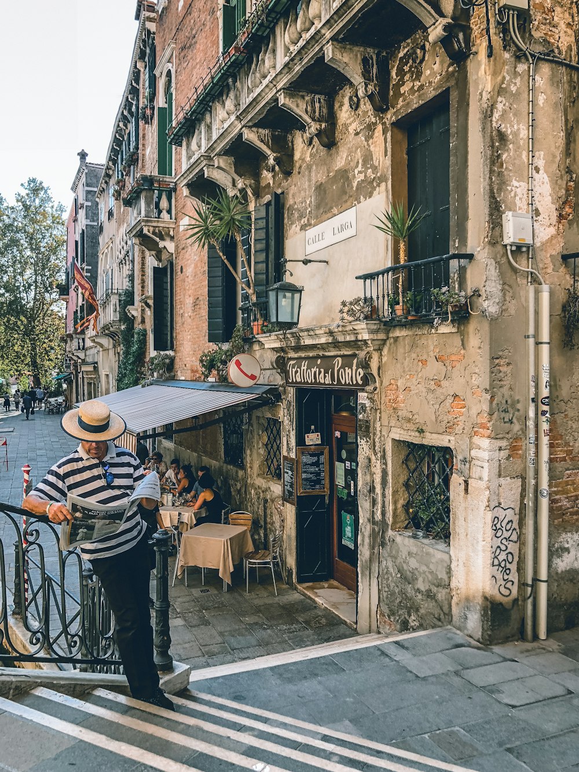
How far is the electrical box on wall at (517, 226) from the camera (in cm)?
498.4
